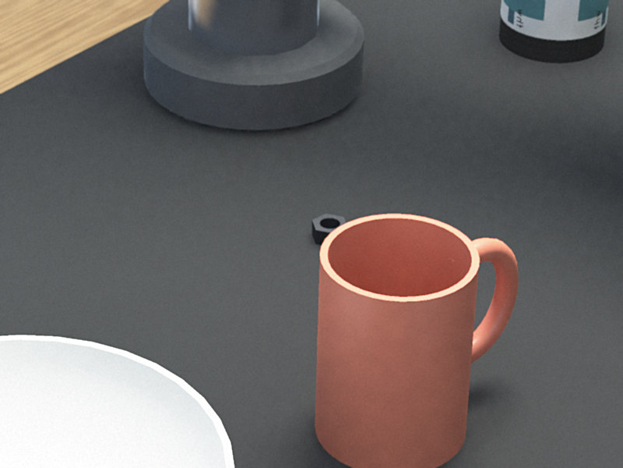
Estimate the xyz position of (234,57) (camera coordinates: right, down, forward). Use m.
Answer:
(-0.042, -0.095, 1.095)

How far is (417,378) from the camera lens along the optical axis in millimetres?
830

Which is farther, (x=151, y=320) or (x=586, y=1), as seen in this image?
(x=586, y=1)

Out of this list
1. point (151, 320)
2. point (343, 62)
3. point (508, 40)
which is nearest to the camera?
point (151, 320)

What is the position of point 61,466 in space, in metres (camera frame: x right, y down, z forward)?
(-0.104, 0.096, 0.849)

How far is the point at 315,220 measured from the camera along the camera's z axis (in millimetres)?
1008

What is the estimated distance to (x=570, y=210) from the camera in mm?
1037

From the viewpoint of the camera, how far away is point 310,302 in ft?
3.158

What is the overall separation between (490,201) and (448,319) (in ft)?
0.757

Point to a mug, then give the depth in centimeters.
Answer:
[403,343], 82.0 centimeters

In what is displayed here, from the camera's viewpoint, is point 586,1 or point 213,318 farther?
point 586,1

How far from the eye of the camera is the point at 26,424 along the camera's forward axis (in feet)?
2.822

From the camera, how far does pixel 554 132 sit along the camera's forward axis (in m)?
1.104

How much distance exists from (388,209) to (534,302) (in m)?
0.105

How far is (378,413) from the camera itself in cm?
83.9

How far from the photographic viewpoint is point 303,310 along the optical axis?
957 millimetres

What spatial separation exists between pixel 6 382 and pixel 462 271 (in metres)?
0.198

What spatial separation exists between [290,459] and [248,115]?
0.902 ft
